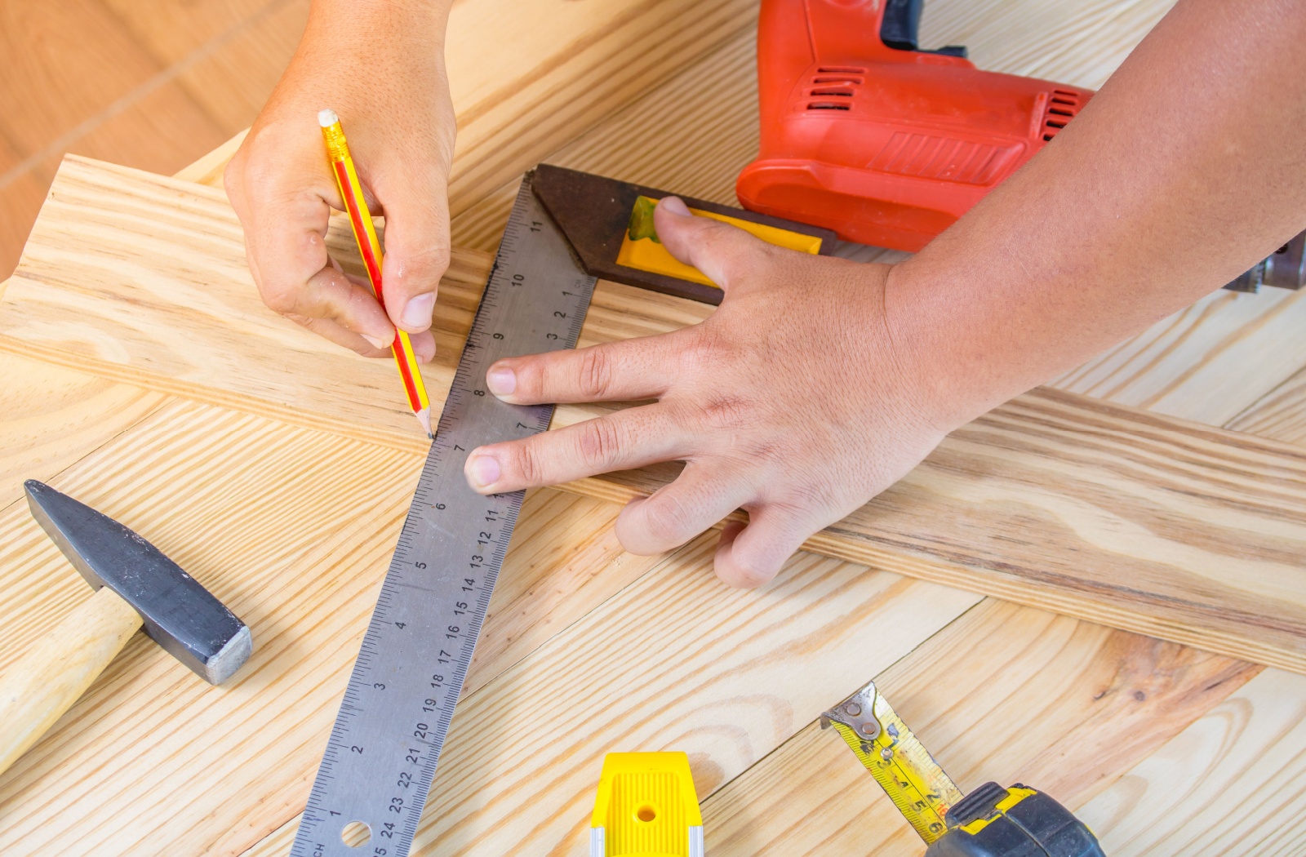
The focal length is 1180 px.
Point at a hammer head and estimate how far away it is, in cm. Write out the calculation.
Pixel: (144, 584)
Endpoints: (24, 485), (243, 663)
Apparent size = √((243 − 24)² + (663 − 485)²) = 282 px
True size ≈ 11.2 cm
Depth = focal length × true size / apparent size = 1180 × 11.2 / 282 = 46.9 cm
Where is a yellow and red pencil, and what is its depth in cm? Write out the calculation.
Pixel: (372, 259)
Endpoints: (326, 110), (433, 439)
Apparent size = √((433 − 326)² + (439 − 110)²) = 346 px
True size ≈ 12.8 cm
Depth = focal length × true size / apparent size = 1180 × 12.8 / 346 = 43.7 cm
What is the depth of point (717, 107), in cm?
60.2
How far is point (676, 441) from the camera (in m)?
0.490
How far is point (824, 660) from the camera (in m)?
0.501
